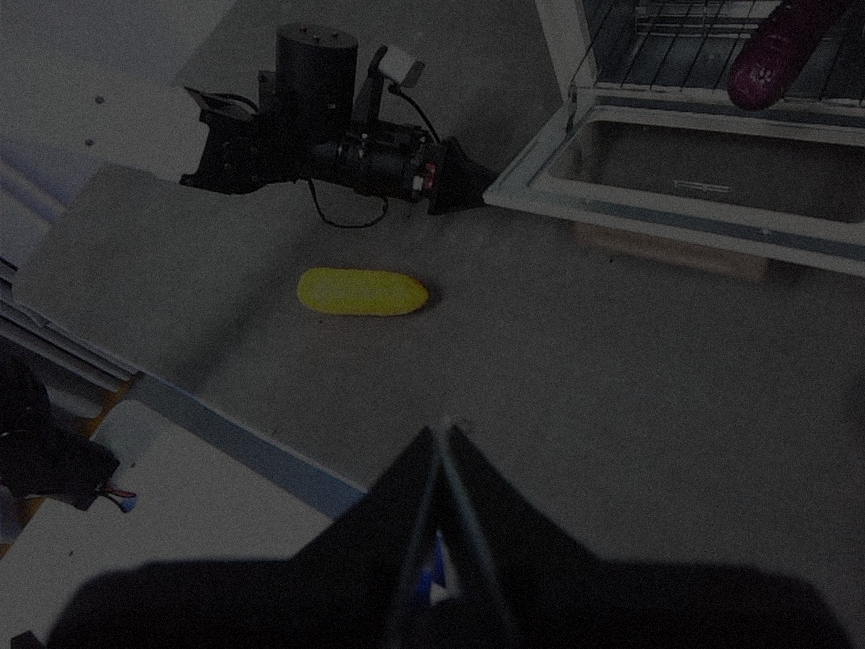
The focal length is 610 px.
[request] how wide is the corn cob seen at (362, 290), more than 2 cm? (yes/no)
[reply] Yes
